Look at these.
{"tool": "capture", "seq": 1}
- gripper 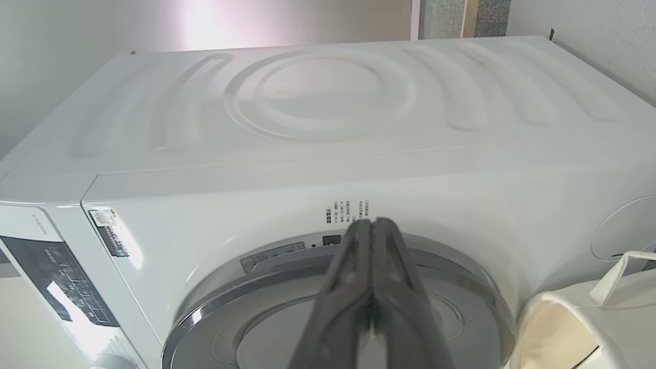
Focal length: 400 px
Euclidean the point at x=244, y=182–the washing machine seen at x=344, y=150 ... 11.4 cm
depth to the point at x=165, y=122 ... 53.5 cm
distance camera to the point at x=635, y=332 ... 37.8 cm
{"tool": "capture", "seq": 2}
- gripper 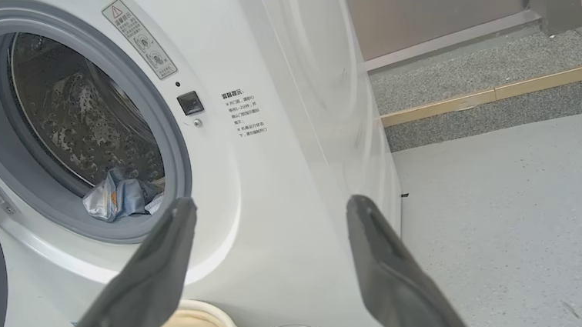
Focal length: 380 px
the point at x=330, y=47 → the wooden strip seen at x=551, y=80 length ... 66.2 cm
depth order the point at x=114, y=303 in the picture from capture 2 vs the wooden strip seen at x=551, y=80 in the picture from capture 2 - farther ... the wooden strip seen at x=551, y=80 in the picture from capture 2
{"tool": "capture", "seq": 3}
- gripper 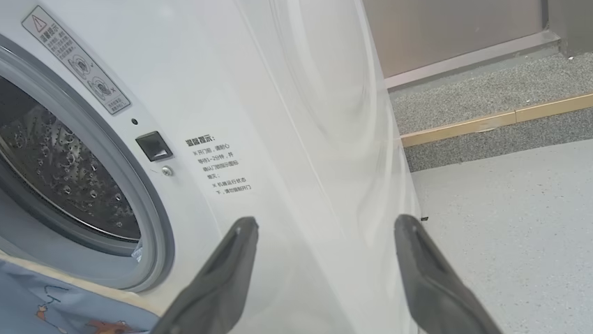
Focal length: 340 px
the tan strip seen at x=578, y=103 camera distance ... 72.9 cm
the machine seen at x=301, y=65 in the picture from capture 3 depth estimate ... 29.6 cm
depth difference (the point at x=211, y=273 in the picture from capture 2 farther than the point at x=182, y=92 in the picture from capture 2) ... 12.5 cm
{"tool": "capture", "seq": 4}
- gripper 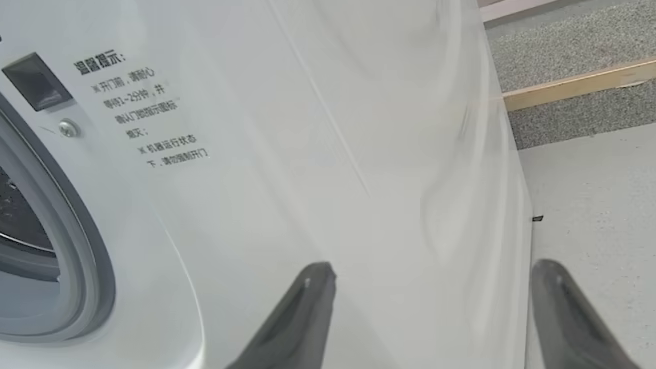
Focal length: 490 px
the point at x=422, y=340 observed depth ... 28.7 cm
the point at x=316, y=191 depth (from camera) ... 21.8 cm
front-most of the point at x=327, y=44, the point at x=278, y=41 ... the point at x=278, y=41
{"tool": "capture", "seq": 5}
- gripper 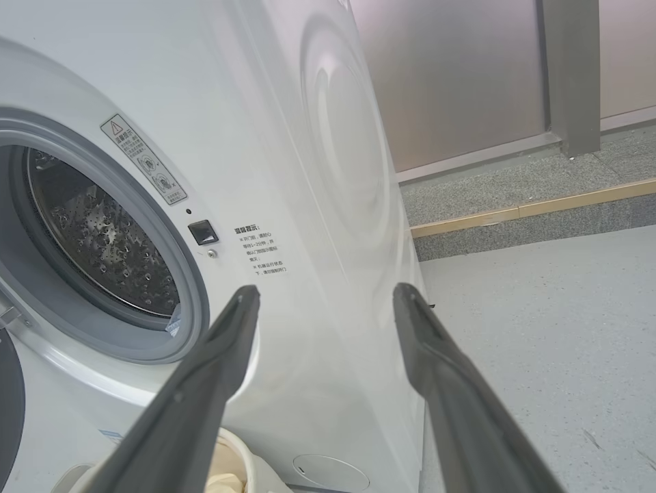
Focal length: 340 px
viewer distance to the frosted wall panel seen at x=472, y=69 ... 100.5 cm
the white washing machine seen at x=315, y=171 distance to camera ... 30.4 cm
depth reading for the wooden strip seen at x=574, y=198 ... 81.0 cm
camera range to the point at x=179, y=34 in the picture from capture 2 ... 32.3 cm
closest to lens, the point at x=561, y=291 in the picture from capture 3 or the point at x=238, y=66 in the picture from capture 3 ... the point at x=238, y=66 in the picture from capture 3
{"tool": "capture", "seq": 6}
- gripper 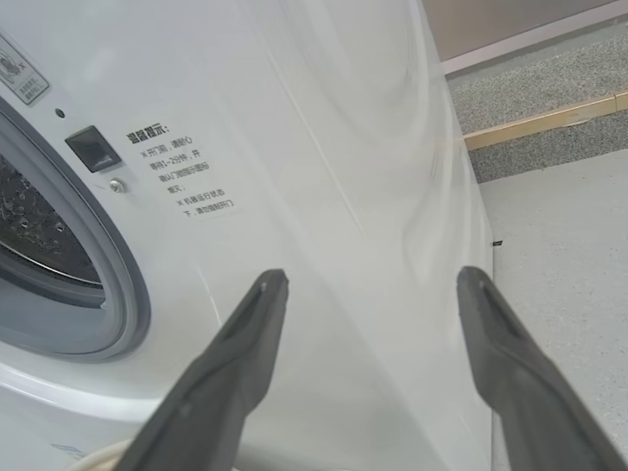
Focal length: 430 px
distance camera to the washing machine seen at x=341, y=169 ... 24.7 cm
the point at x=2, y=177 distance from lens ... 46.7 cm
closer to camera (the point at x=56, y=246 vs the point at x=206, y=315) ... the point at x=206, y=315
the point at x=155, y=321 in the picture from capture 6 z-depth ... 34.9 cm
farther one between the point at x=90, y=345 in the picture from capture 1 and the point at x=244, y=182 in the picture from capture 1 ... the point at x=90, y=345 in the picture from capture 1
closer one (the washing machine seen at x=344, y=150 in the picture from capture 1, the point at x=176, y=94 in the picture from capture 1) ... the washing machine seen at x=344, y=150 in the picture from capture 1
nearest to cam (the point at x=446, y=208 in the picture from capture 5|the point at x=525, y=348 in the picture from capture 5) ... the point at x=525, y=348 in the picture from capture 5
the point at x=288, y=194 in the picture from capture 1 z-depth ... 41.4 cm
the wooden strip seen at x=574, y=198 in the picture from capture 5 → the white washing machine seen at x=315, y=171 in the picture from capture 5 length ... 79.5 cm
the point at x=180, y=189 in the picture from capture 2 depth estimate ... 44.9 cm
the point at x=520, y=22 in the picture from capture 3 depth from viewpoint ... 96.5 cm
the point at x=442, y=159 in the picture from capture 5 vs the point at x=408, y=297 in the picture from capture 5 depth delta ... 104.7 cm
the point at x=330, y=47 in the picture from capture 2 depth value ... 52.3 cm
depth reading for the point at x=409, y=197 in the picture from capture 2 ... 88.4 cm
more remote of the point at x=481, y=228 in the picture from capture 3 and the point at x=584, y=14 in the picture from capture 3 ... the point at x=584, y=14 in the picture from capture 3
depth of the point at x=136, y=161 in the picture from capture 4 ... 22.0 cm
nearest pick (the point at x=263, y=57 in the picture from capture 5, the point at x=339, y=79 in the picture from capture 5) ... the point at x=263, y=57 in the picture from capture 5
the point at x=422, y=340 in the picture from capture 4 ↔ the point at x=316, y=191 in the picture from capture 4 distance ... 12.8 cm
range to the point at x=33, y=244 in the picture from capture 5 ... 46.7 cm
